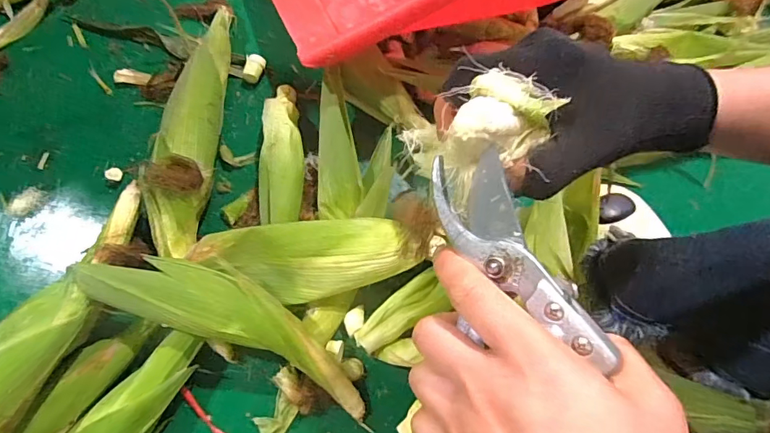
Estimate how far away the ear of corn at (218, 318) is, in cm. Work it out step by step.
Edges: (74, 269), (365, 404)
True span ≈ 30.7 cm
Span in pixels = √((365 - 74)² + (404 - 269)²) = 321 px
Focal length ≈ 460 px
Distance = focal length · true span / span in pixels = 460 · 30.7 / 321 = 44.0 cm
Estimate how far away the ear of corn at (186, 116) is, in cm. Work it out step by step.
Edges: (231, 10), (156, 251)
True span ≈ 28.4 cm
Span in pixels = √((231 - 156)² + (251 - 10)²) = 252 px
Distance = focal length · true span / span in pixels = 460 · 28.4 / 252 = 51.8 cm
